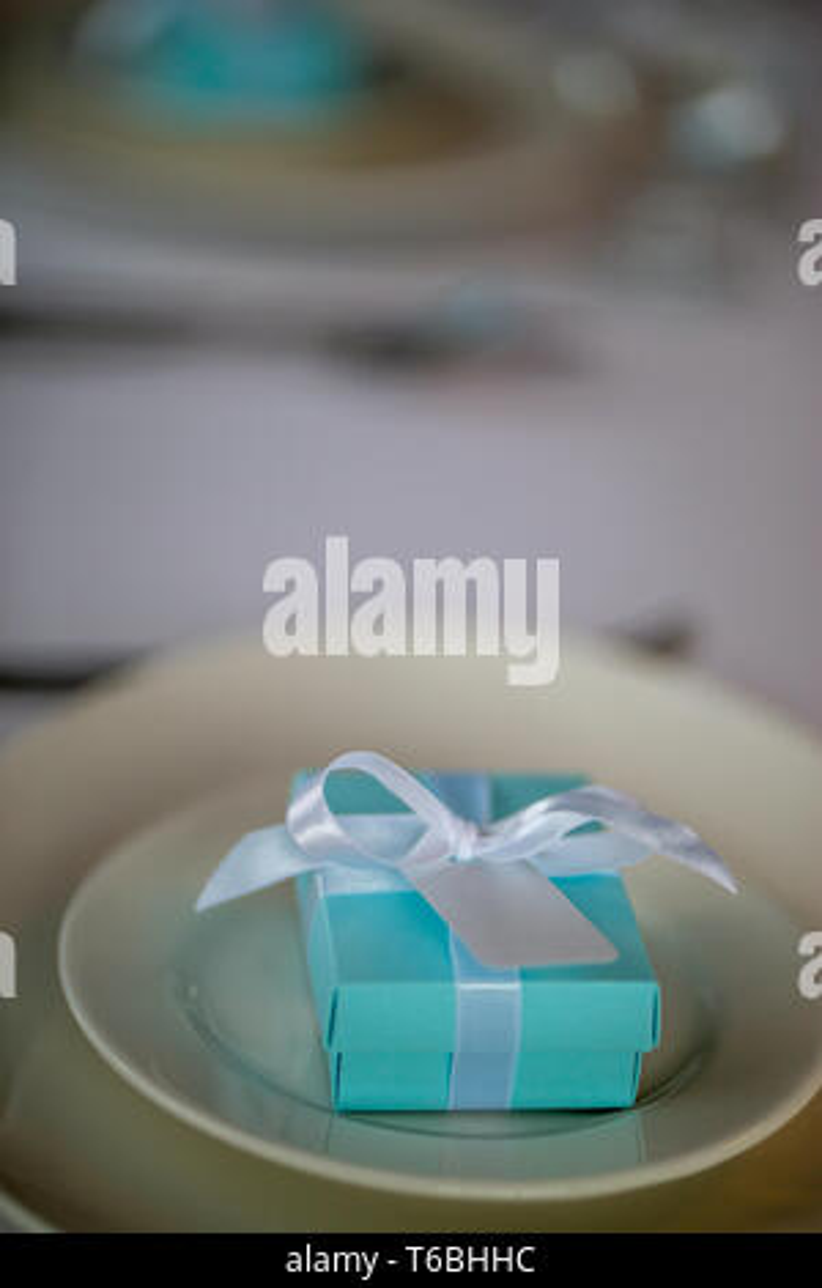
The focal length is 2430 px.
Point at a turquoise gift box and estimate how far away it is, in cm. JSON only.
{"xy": [420, 987], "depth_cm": 45.2}
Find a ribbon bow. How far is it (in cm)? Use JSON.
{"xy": [467, 861], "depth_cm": 48.1}
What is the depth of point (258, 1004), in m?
0.482
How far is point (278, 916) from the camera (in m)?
0.511
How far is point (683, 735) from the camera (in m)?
0.604
